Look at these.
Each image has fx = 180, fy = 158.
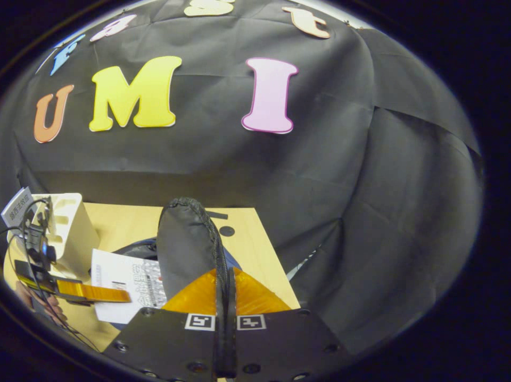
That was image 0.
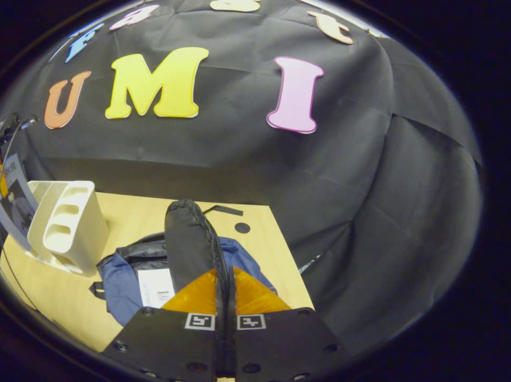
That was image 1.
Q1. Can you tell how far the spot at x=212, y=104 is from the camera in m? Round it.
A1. 0.48

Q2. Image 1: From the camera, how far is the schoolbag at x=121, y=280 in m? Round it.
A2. 0.27

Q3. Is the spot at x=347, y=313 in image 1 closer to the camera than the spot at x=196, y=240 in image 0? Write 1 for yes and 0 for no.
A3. 0

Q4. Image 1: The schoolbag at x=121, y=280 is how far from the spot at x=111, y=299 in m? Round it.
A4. 0.06

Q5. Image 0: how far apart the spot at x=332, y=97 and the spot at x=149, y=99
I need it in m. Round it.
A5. 0.64

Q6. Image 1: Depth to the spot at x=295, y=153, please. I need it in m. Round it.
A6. 0.60

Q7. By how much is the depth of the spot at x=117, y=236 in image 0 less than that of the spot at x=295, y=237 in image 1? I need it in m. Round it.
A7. 0.39

